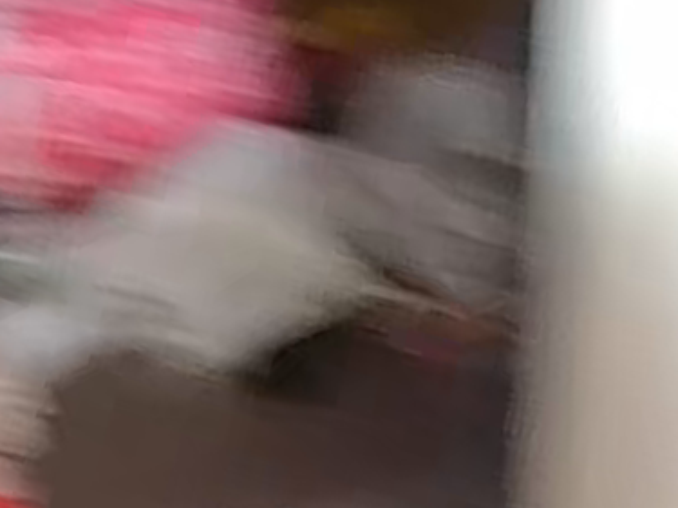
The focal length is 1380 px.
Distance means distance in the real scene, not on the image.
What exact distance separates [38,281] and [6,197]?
65 mm

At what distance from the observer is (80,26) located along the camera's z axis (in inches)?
38.74

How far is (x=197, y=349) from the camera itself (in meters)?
0.914

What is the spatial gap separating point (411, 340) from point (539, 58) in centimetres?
38.2

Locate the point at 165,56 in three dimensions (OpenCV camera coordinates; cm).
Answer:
(-12.5, -14.2, 98.5)

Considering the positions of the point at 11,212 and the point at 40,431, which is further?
the point at 11,212

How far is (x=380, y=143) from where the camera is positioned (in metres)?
1.031

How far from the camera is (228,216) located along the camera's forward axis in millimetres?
954

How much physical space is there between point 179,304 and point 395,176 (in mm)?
192

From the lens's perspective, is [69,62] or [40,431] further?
[69,62]

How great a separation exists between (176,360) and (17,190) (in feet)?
0.559

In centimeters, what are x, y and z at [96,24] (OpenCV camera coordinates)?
(-17.6, -16.7, 98.7)

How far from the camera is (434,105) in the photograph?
40.05 inches

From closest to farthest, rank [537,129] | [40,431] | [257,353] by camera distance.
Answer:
1. [537,129]
2. [40,431]
3. [257,353]

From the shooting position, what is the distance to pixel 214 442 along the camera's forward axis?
90.8 cm

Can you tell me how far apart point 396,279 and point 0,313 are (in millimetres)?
277

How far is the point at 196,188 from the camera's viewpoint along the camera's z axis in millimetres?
960

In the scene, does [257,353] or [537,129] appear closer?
[537,129]

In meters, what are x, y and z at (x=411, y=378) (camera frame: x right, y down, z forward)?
(0.048, 0.085, 0.958)

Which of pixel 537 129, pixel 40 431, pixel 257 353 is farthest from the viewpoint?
pixel 257 353

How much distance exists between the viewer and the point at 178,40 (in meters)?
0.988

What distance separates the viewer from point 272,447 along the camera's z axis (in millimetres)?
926

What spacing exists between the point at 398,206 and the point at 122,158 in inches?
8.02
